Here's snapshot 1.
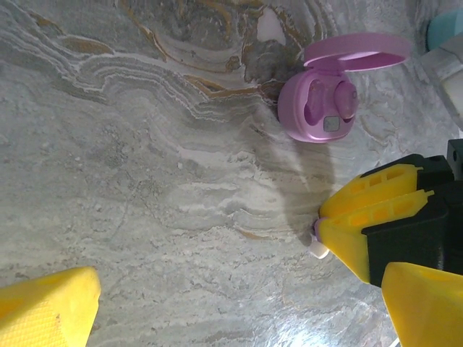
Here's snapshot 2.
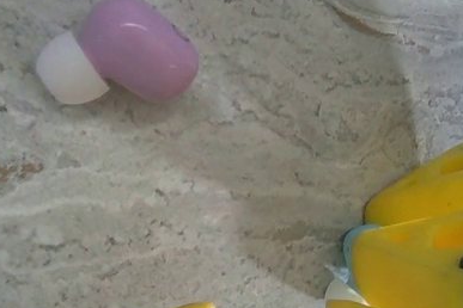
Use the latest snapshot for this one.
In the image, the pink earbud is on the left.
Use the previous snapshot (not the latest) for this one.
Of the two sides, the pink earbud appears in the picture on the right.
